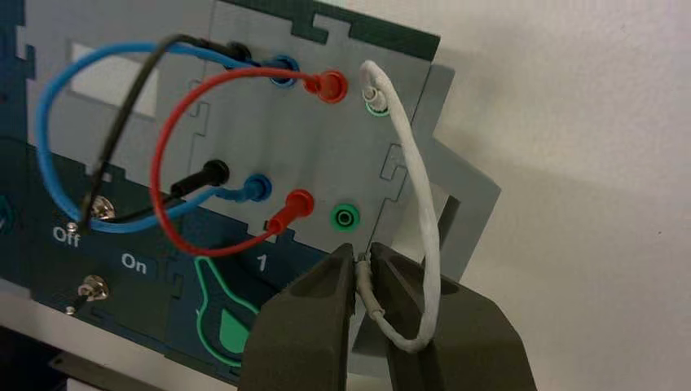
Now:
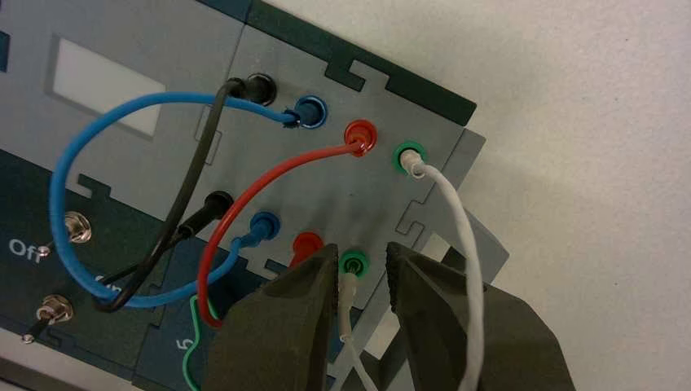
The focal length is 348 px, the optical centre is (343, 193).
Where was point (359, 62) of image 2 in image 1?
[320, 15]
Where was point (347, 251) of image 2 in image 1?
[337, 204]
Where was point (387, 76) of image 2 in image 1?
[349, 25]
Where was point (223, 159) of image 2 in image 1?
[214, 129]
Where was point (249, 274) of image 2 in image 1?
[252, 239]
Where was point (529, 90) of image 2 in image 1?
[522, 35]
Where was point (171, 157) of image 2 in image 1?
[170, 134]
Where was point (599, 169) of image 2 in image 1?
[615, 106]
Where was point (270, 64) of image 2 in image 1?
[242, 32]
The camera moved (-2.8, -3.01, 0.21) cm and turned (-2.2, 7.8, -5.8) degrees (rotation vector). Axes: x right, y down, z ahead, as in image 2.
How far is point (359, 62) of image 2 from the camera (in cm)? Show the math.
Match in image 1: (320, 15)
Lens distortion: small
With the camera's turn undone = (320, 15) rotated by (2.2, -7.8, 5.8) degrees = (290, -9)
Disparity in y = -9 - 62 = -71 px
Pixels from centre = -9 - 193 = -202 px
Depth = (focal length × move down - pixels from centre × move ahead) / disparity = (348 × (-3.01) - (-202) × 0.21) / (-71) = (-1047.48 - (-42.42)) / (-71) = -1005.06 / (-71) = 14.2 cm
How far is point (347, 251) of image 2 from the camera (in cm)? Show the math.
Match in image 1: (337, 204)
Lens distortion: small
With the camera's turn undone = (337, 204) rotated by (2.2, -7.8, 5.8) degrees = (289, 188)
Disparity in y = 188 - 251 = -63 px
Pixels from centre = 188 - 193 = -5 px
Depth = (focal length × move down - pixels from centre × move ahead) / disparity = (348 × (-3.01) - (-5) × 0.21) / (-63) = (-1047.48 - (-1.05)) / (-63) = -1046.43 / (-63) = 16.6 cm
